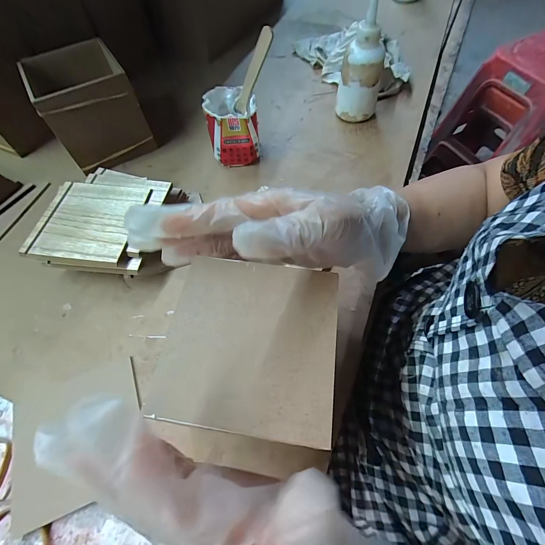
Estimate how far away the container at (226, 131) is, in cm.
40.4
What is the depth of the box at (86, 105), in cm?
40.4
